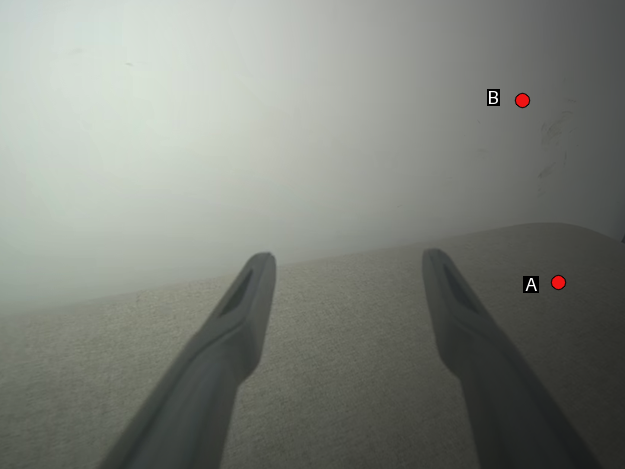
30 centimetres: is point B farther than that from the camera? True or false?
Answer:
True
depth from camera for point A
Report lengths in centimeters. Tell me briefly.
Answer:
The camera sees point A at a depth of 36.0 centimetres.
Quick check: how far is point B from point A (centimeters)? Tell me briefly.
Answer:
The actual distance between point B and point A is close to 39.3 centimetres.
